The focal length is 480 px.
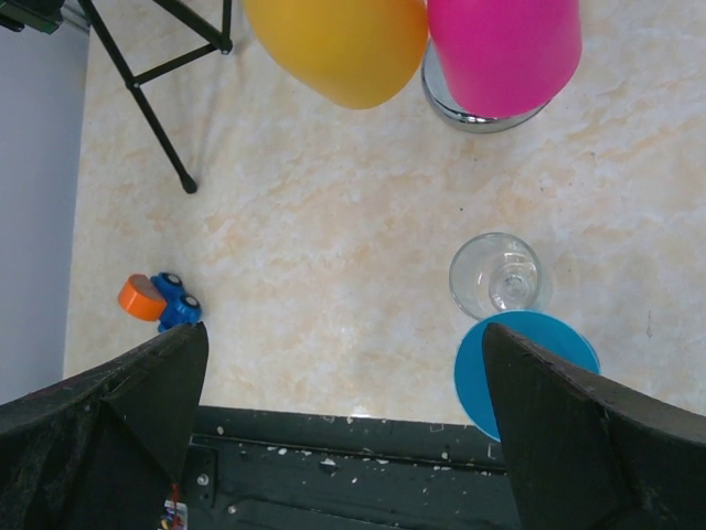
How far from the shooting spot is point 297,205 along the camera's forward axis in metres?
0.59

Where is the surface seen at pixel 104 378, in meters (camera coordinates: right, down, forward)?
(-0.050, 0.023, 0.096)

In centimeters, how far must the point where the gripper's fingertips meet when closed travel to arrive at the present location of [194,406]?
4.7

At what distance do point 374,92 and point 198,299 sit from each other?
455 millimetres

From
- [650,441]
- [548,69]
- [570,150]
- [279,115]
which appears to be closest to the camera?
[650,441]

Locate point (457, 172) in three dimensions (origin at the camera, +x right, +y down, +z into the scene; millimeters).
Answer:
(108, -95, 494)

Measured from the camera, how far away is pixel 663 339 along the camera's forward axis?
0.39m

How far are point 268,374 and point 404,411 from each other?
0.18m

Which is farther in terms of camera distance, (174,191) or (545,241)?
(174,191)

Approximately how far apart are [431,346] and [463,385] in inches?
7.23

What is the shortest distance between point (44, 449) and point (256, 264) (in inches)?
21.30

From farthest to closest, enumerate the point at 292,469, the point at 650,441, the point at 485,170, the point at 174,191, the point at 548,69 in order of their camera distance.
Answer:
the point at 174,191 > the point at 292,469 > the point at 485,170 > the point at 548,69 > the point at 650,441

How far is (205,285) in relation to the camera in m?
0.64

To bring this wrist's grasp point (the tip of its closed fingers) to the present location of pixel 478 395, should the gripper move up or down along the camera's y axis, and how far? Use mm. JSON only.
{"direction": "down", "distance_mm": 60}

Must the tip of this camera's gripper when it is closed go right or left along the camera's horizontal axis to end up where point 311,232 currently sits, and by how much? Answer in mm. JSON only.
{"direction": "left", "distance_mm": 46}

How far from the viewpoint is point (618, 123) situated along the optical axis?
428 millimetres

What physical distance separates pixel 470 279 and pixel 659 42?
0.938ft

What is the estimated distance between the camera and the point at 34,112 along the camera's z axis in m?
0.82

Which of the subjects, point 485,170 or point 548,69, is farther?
point 485,170

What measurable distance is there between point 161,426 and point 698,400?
0.42 metres

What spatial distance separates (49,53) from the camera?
2.797ft

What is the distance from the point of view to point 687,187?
0.40m

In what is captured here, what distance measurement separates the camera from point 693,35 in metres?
0.41

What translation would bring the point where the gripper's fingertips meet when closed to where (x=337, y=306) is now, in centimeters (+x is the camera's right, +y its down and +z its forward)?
(-1.4, 2.5, 39.2)

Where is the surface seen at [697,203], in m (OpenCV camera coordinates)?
(0.285, -0.051, 0.391)

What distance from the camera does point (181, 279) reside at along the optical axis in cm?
66.5
